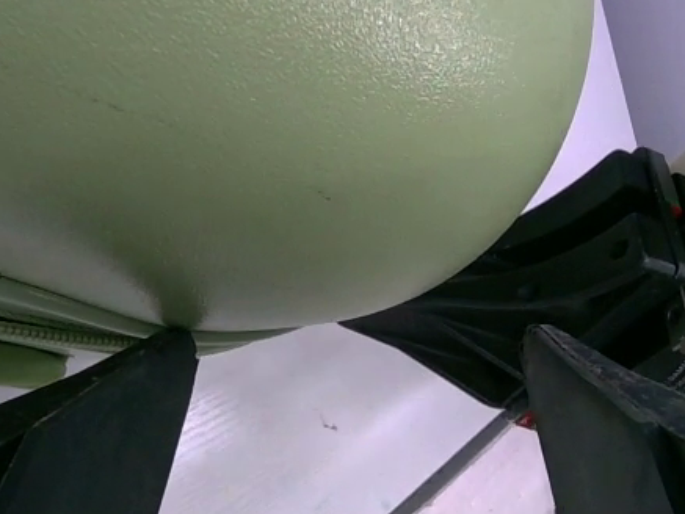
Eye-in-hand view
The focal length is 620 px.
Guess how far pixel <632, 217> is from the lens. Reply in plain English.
That's 7.3 inches.
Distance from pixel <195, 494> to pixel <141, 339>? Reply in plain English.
Somewhere around 7.2 inches.
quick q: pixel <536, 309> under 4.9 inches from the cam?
no
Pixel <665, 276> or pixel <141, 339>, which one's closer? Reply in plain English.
It's pixel <141, 339>.
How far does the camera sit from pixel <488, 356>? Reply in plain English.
Roughly 9.1 inches.
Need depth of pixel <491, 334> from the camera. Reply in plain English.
Close to 9.0 inches.
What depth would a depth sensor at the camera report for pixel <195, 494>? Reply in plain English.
11.5 inches or so.
